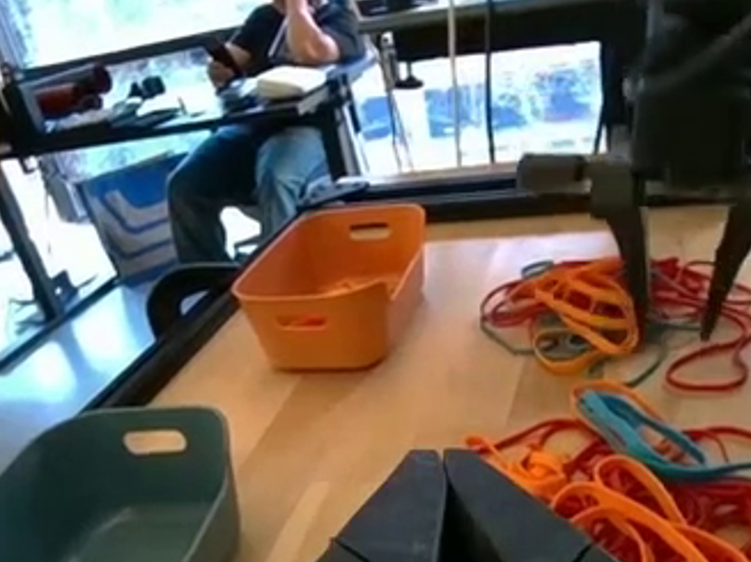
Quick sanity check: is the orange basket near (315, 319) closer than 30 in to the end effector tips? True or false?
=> true
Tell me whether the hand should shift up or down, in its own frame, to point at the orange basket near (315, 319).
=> down
